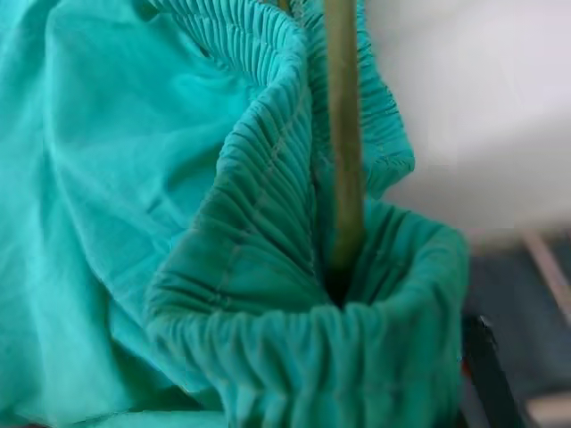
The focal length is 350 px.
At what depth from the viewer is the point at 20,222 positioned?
0.452ft

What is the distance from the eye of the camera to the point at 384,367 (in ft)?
0.20

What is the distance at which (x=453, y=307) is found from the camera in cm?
6.5

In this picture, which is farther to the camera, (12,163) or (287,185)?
(12,163)

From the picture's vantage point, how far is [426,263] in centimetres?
7.2

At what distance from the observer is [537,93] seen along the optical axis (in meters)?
0.14

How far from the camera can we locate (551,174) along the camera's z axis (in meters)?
0.14

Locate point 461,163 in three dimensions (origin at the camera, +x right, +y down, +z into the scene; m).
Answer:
(0.077, -0.022, 0.150)

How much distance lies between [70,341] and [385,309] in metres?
0.12

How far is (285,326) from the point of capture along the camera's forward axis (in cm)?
6.2

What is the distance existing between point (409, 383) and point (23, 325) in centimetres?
14.3

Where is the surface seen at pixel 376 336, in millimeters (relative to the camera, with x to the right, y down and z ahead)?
(16, 21, 60)

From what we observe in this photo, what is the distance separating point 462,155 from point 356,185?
9.3cm

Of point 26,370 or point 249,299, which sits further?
point 26,370

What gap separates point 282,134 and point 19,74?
0.444 ft

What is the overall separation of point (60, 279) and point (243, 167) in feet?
0.31

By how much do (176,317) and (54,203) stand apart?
0.09 m

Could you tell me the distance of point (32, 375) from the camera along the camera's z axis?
5.22 inches

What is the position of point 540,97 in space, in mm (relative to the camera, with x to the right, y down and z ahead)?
(105, -47, 141)

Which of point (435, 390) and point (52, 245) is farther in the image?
point (52, 245)

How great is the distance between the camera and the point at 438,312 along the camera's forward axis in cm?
6.4
